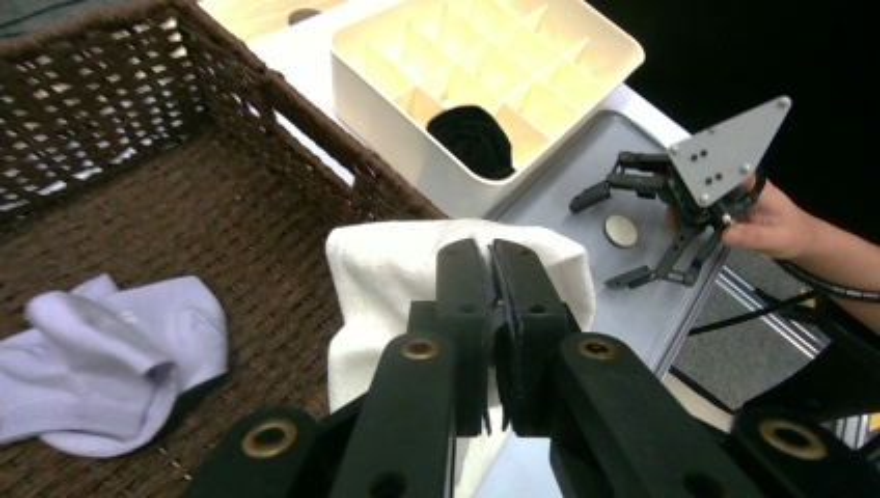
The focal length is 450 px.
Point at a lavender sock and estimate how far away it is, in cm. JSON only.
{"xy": [113, 353], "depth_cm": 24.5}
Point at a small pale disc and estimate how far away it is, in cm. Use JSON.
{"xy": [621, 231], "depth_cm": 44.6}
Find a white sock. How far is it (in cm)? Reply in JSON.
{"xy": [389, 272], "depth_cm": 14.3}
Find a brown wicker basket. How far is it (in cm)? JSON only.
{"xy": [127, 94], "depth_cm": 31.1}
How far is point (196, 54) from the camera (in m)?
0.319
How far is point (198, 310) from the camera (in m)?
0.298
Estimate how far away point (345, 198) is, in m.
0.319
